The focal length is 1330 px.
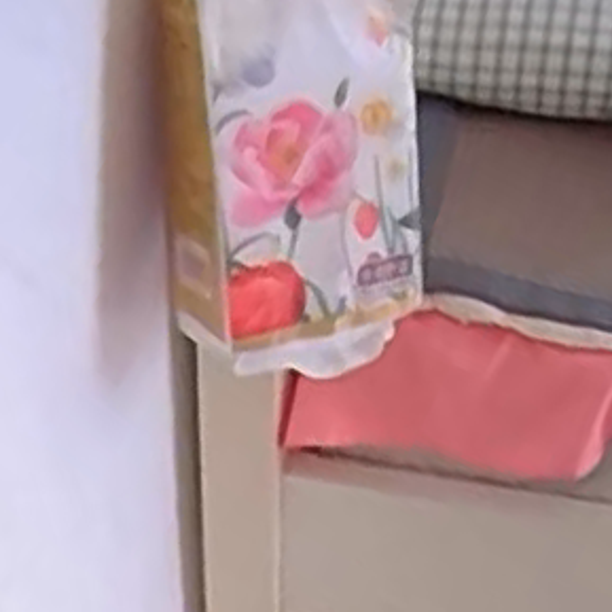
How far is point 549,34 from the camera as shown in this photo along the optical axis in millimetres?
1054

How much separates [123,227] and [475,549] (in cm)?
40.3

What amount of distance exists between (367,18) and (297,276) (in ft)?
0.512

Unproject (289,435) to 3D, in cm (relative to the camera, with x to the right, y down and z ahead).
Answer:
(-1.3, 9.6, 99.2)

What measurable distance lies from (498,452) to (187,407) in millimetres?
229

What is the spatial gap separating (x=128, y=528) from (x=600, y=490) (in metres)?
0.351

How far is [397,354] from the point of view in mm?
930

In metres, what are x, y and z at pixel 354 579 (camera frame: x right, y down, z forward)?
(0.039, 0.222, 1.095)

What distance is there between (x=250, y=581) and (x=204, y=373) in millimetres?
240

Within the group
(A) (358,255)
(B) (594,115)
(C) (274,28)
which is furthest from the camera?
(B) (594,115)

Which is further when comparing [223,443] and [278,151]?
[223,443]

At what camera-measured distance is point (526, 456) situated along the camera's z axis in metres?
0.976

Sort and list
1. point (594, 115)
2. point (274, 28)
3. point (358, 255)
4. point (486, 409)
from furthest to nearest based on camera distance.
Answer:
point (594, 115) → point (486, 409) → point (358, 255) → point (274, 28)

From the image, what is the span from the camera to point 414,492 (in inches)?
41.05

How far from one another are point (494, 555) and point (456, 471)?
8.4 centimetres

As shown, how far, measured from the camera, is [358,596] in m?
1.103

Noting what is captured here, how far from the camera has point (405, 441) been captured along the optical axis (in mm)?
1005

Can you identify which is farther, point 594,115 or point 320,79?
point 594,115

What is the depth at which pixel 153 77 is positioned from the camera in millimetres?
773

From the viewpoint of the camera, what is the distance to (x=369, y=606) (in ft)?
3.623

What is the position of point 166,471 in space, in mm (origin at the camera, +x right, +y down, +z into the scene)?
(-99, 117, 943)

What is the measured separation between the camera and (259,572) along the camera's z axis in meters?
1.092

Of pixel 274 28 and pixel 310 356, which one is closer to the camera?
pixel 274 28
